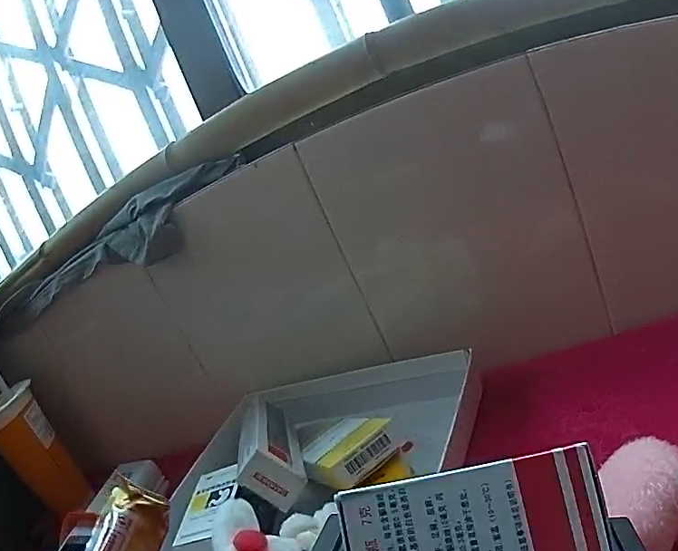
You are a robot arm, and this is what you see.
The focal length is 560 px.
which one is more distant the spot at pixel [532, 428] or the spot at pixel [188, 265]
spot at pixel [188, 265]
camera to the spot at pixel [397, 273] distance pls
(Unit: cm) Just the number.
47.3
Which one's further back, the spot at pixel [60, 450] or the spot at pixel [351, 51]?
spot at pixel [60, 450]
What's the camera's distance to the spot at pixel [78, 347], in cm? Just the number.
60.6
Tell me the distance from the viewpoint to the spot at pixel [353, 216]. (Unit: cm) Just the number.
46.7
